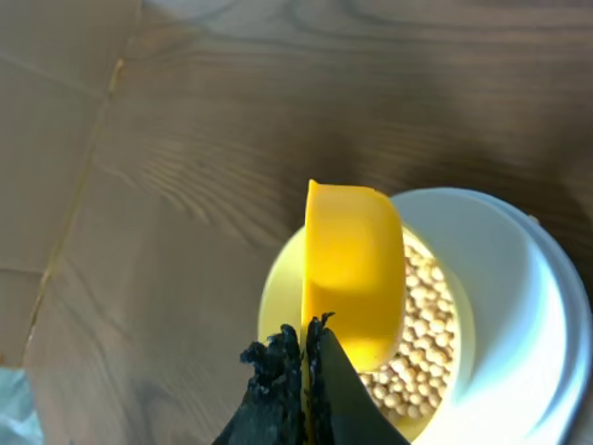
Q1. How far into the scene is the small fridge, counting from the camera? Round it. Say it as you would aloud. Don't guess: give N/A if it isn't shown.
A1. N/A

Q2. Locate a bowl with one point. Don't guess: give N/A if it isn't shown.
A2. column 269, row 297

